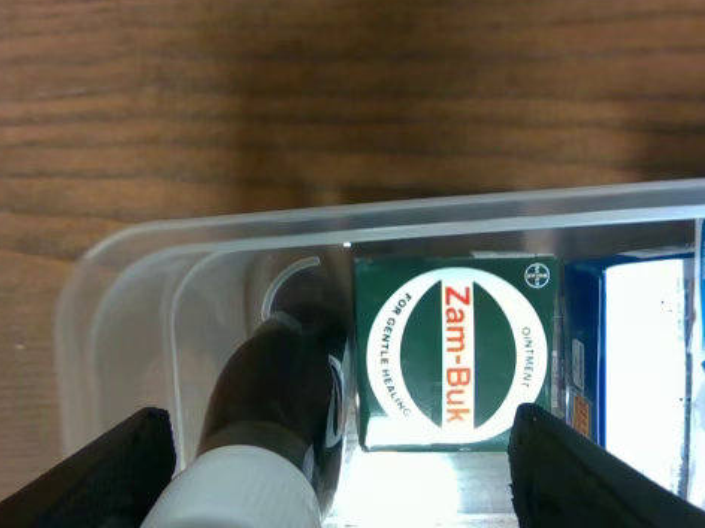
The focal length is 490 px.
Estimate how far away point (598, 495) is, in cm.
6.4
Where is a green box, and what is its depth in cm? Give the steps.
Location: (456, 312)
Edges: (359, 355), (550, 351)
Size in the image = √((550 - 359)² + (355 - 351)²) = 191 px
Actual size ≈ 6.0 cm
Depth = focal length · actual size / size in the image = 490 · 6.0 / 191 = 15.4 cm
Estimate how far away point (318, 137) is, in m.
0.18
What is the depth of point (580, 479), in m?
0.07
